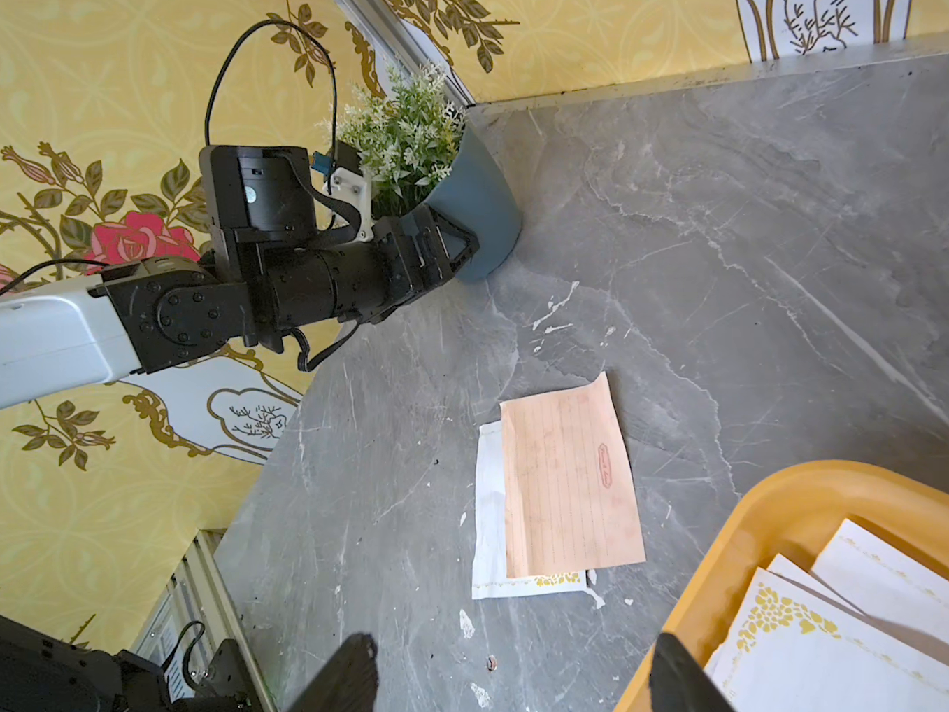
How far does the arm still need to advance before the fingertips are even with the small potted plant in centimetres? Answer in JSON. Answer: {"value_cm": 41.9}
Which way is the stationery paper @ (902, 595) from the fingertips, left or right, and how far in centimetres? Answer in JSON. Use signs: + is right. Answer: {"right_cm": 19.2}
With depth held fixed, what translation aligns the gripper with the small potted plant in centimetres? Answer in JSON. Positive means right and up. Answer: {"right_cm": -7.2, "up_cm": 6.9}
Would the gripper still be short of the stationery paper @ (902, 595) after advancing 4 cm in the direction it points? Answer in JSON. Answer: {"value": true}
